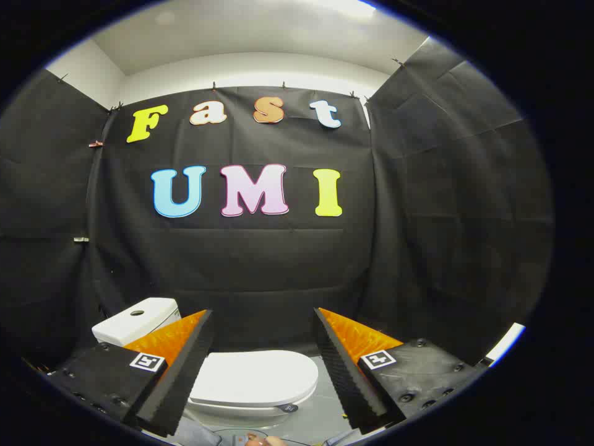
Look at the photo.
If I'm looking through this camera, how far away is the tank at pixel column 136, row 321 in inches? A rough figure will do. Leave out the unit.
13
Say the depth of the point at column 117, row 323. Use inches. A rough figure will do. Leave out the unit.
11
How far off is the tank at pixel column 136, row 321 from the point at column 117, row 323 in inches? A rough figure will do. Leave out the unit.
2
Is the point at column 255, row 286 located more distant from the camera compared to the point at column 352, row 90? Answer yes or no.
No
